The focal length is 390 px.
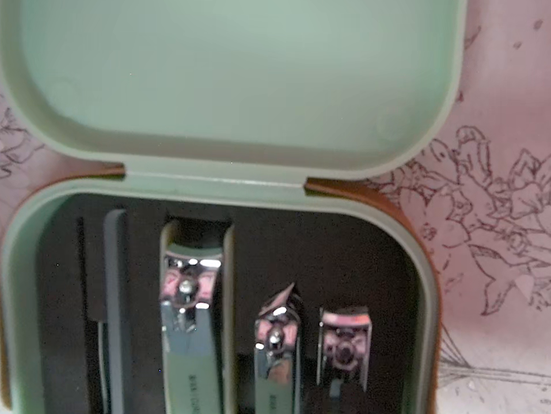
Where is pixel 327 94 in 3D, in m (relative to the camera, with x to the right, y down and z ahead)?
(0.014, -0.027, 0.097)

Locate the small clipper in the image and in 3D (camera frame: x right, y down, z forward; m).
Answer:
[344,338], at (0.018, 0.031, 0.099)

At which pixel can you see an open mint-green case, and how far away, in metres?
(25,330), 0.117 metres

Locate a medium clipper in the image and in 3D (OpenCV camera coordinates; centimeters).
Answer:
(275, 375), at (0.1, 4.1, 10.6)

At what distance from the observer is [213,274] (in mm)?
101

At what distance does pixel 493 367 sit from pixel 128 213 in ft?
0.360

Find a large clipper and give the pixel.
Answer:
[197, 388]

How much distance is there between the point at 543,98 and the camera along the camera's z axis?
90 mm

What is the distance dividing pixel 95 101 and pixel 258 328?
69 mm

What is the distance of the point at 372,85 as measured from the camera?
0.096m

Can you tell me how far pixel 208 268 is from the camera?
10.1 centimetres

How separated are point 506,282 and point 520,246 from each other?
0.034 ft

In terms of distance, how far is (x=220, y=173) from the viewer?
0.097 m

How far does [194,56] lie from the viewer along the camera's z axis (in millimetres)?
99

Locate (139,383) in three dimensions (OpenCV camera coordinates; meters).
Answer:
(-0.036, 0.045, 0.117)

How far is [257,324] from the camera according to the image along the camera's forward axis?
10.5cm

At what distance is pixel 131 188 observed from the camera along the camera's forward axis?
0.102 meters

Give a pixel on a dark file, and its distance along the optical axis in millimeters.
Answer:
(118, 356), 115 millimeters

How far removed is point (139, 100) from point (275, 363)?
0.072 m
